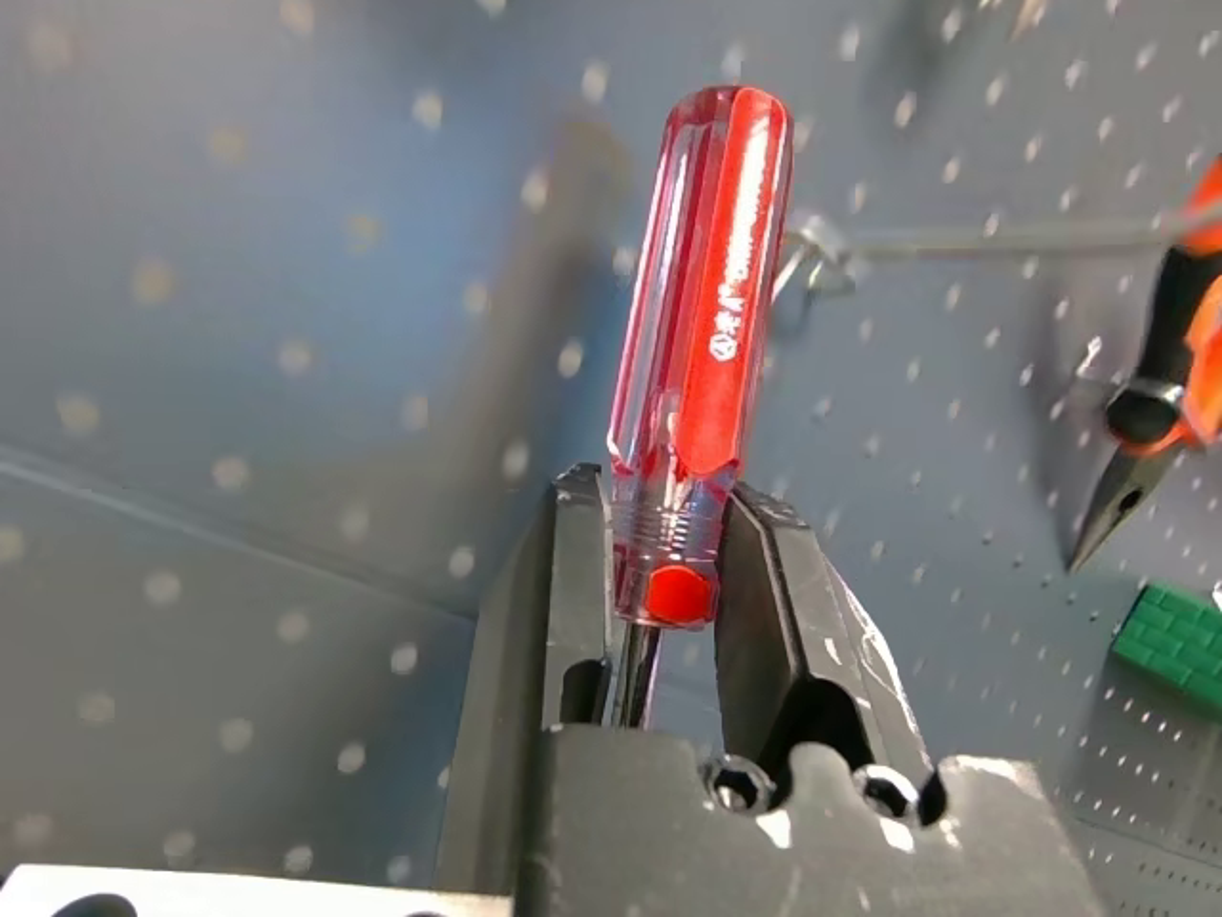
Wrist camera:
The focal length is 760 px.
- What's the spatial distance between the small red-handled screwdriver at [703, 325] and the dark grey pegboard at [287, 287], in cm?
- 9 cm.
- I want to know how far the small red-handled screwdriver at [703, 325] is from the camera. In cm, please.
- 17 cm.
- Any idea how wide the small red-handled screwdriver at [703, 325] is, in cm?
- 3 cm.
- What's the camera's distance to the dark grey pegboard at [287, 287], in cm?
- 14 cm.
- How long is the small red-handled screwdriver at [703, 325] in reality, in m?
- 0.11 m.
